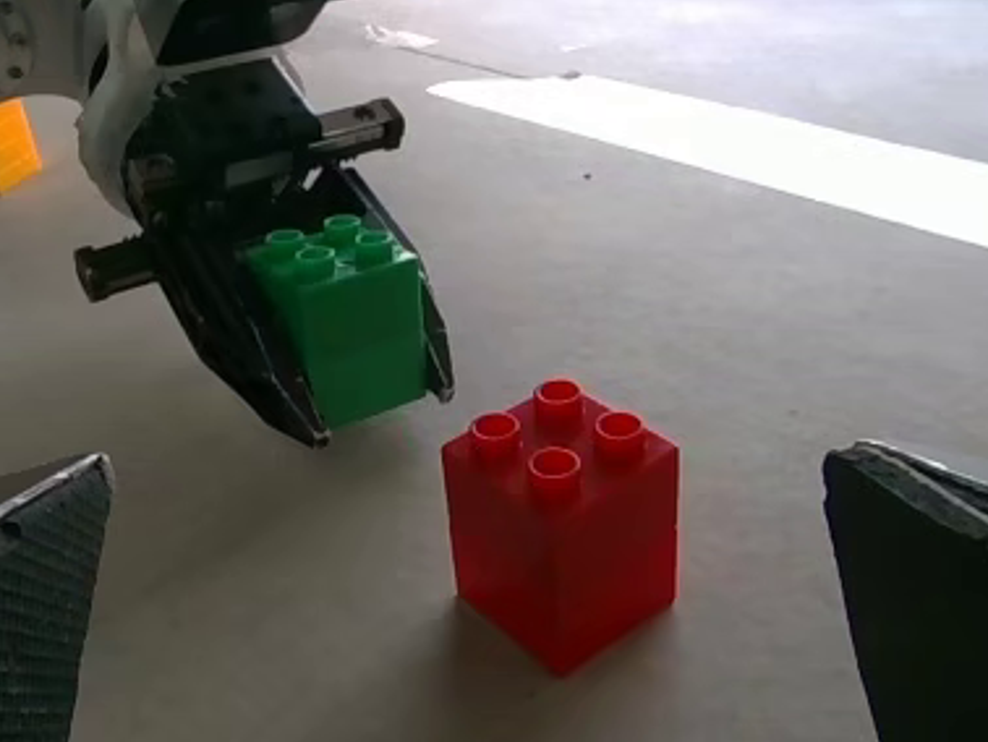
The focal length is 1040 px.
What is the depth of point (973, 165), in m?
0.34
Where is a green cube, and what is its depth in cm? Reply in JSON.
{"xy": [341, 283], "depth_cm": 22.8}
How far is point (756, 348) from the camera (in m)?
0.26
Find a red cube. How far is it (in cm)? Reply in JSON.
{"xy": [558, 484], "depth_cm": 16.9}
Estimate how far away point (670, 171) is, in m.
0.37
